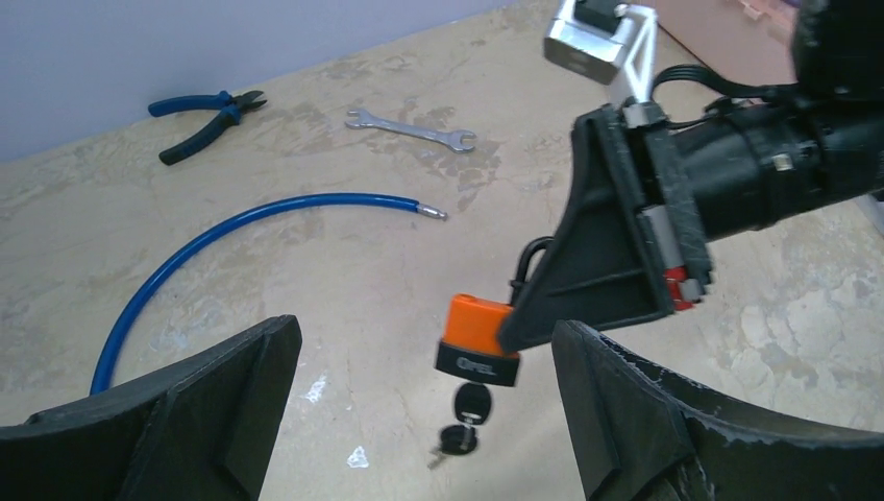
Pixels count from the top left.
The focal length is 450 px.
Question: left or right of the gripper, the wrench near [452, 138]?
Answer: right

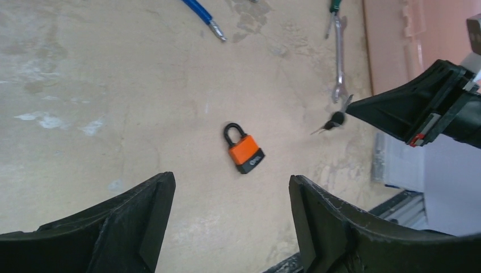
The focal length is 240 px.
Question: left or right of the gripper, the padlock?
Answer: right

